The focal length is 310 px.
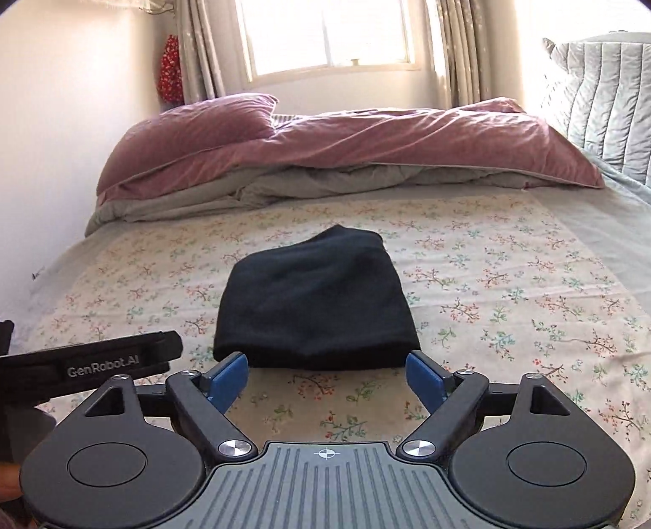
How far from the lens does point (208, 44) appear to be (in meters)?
1.933

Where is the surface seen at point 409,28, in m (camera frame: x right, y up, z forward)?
(0.665, 1.918, 1.941)

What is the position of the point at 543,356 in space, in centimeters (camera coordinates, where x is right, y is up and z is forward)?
(25.7, -10.5, 29.1)

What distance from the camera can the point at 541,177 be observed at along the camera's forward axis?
28.79 inches

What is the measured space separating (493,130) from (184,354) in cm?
92.3

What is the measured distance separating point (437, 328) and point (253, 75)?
267.2cm

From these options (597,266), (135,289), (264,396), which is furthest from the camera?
(135,289)

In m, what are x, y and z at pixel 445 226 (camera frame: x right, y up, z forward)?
(0.244, 0.080, 0.605)

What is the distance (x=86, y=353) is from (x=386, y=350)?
270 mm

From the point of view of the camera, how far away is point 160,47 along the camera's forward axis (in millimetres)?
1949

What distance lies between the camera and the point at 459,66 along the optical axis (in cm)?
189.1

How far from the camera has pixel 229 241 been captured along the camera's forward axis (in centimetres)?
66.0

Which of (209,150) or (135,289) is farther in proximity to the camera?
(209,150)

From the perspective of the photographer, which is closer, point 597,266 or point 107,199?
point 597,266

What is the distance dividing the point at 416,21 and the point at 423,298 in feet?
8.451

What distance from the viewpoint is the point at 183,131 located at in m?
0.849

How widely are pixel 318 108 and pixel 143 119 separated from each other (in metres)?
1.408

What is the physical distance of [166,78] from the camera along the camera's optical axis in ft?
6.520

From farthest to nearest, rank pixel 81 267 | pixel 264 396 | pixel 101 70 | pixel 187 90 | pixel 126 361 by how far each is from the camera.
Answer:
pixel 187 90, pixel 101 70, pixel 81 267, pixel 264 396, pixel 126 361

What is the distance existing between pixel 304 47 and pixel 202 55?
0.835 m

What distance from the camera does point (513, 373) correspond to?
0.284m

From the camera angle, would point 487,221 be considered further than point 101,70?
No

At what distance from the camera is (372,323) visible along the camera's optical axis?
0.334 meters
